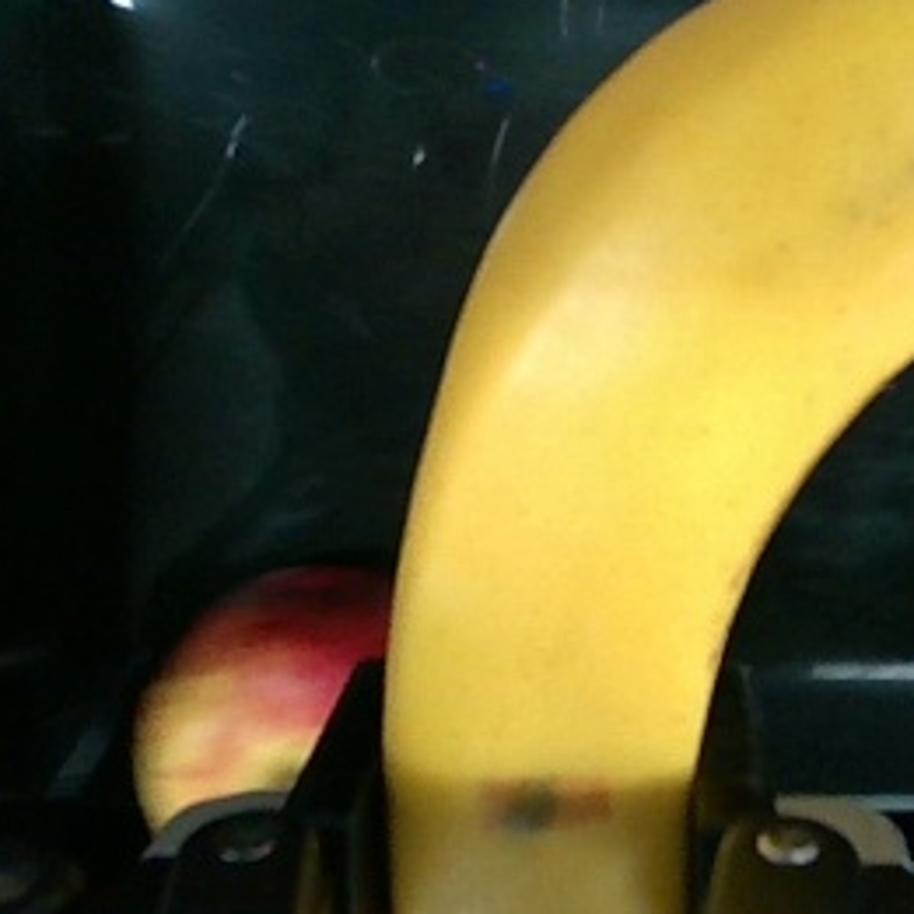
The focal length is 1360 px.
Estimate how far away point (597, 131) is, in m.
0.126
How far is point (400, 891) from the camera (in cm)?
13.1
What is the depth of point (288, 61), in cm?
32.1
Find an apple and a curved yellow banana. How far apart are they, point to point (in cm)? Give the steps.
Apple: pixel (239, 705), depth ≈ 28.5 cm
Curved yellow banana: pixel (870, 138), depth ≈ 11.8 cm
Difference across the image ≈ 14.6 cm
Depth difference = 28.5 - 11.8 = 16.7 cm
Distance = √(difference across the image² + depth difference²) = √(14.6² + 16.7²) = 22.2 cm
